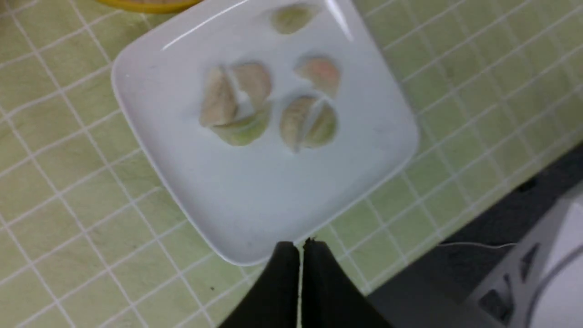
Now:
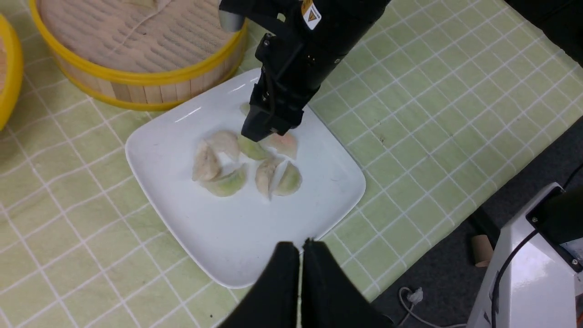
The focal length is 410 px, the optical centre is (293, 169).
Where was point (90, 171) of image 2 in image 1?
[67, 99]
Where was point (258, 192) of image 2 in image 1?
[281, 142]
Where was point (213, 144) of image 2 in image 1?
[230, 73]
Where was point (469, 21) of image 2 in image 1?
out of view
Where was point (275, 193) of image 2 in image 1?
[304, 145]
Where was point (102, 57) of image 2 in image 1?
out of view
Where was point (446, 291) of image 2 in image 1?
hidden
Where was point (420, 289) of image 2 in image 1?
hidden
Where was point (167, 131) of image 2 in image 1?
[165, 49]
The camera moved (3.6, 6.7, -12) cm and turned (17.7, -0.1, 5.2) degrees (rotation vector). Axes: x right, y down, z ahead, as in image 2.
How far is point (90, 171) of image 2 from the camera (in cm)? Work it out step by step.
Match in image 1: (67, 99)
Lens distortion: small
Without the rotation = (67, 99) rotated by (-17.7, 0.1, -5.2) degrees = (68, 247)
Shift in y = 247 − 171 = 76 px
Pixels from centre = 247 − 169 = 78 px
Depth = (focal length × move down − pixels from centre × move ahead) ÷ shift = (410 × 6.7 − 78 × (-12)) ÷ 76 = (2747 − (-936)) ÷ 76 = 3683 ÷ 76 = 48.5 cm
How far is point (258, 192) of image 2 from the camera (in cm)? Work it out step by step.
Match in image 1: (281, 142)
Lens distortion: small
Without the rotation = (281, 142) rotated by (-17.7, 0.1, -5.2) degrees = (285, 272)
Shift in y = 272 − 192 = 80 px
Pixels from centre = 272 − 169 = 103 px
Depth = (focal length × move down − pixels from centre × move ahead) ÷ shift = (410 × 6.7 − 103 × (-12)) ÷ 80 = (2747 − (-1236)) ÷ 80 = 3983 ÷ 80 = 49.8 cm
